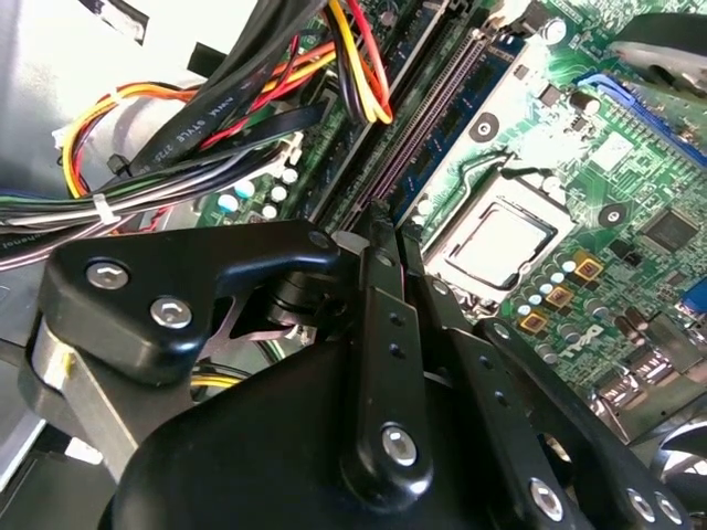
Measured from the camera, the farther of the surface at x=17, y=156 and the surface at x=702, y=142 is the surface at x=17, y=156.
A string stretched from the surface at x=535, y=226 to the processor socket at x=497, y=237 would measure 0.016 m.
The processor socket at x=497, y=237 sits 0.189 m from the camera.
